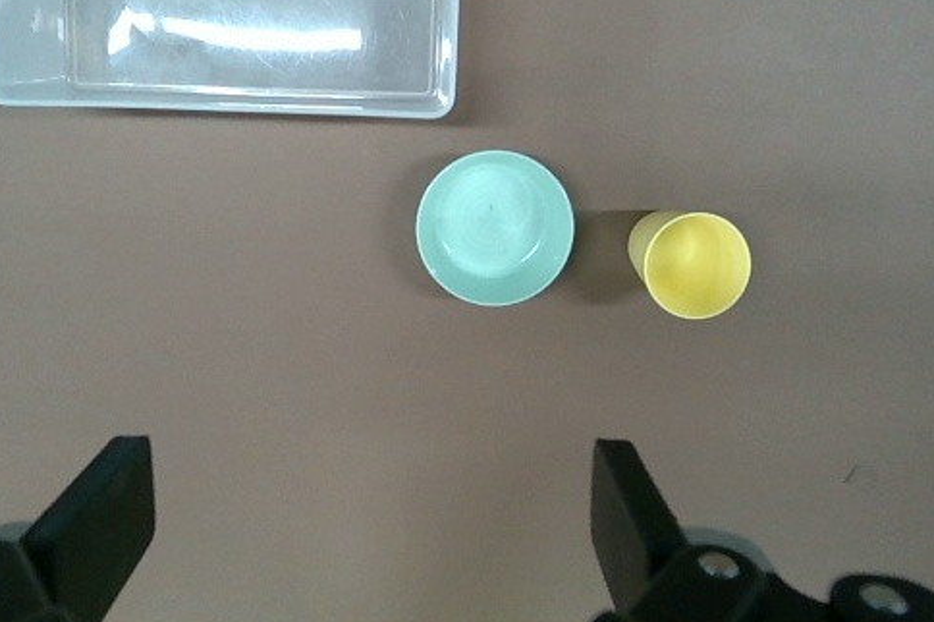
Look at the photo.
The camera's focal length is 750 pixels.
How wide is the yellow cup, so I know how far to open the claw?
8.2 cm
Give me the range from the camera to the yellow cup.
57.3 cm
